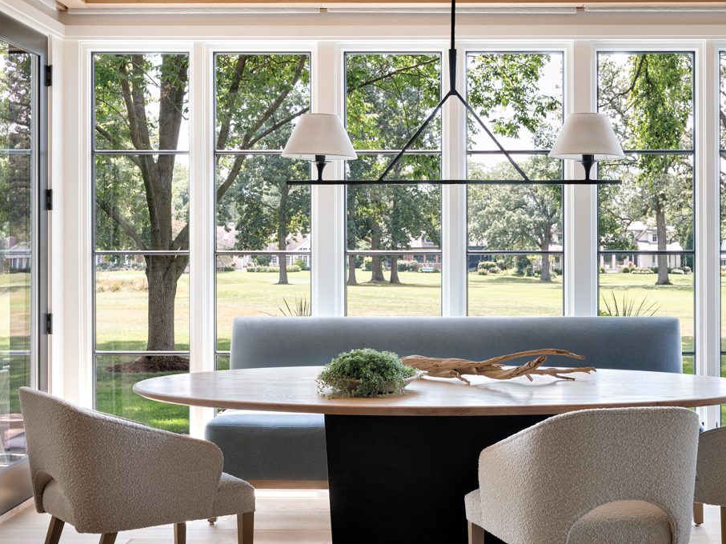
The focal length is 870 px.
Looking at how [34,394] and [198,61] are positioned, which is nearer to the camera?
[34,394]

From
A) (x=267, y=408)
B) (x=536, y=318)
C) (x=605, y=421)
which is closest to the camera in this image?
(x=605, y=421)

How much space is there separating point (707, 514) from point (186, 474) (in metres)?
2.34

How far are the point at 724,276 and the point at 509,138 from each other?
4.24 feet

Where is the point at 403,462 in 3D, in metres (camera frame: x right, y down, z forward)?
(0.14, 0.62, 2.84)

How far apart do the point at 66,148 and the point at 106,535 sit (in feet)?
8.09

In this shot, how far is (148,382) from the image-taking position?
290 cm

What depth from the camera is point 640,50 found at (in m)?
4.28

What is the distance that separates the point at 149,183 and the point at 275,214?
66 centimetres

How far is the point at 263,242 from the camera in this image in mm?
4467

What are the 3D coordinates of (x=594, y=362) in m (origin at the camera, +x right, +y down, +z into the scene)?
(1.08, 0.42, 3.96)

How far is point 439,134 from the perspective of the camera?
4388 millimetres

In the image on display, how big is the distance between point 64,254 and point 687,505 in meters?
3.29

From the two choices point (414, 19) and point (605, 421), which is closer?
point (605, 421)

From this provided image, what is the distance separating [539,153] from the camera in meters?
4.28

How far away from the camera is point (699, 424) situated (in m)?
2.21

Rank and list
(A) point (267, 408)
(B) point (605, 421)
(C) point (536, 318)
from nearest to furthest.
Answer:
(B) point (605, 421)
(A) point (267, 408)
(C) point (536, 318)

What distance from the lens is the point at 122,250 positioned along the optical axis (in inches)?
178

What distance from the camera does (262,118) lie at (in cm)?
447

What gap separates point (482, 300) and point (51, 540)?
234cm

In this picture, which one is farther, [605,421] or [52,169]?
[52,169]

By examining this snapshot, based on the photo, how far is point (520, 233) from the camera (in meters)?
4.37

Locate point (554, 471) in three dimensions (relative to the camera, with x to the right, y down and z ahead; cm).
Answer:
(47, 49, 211)
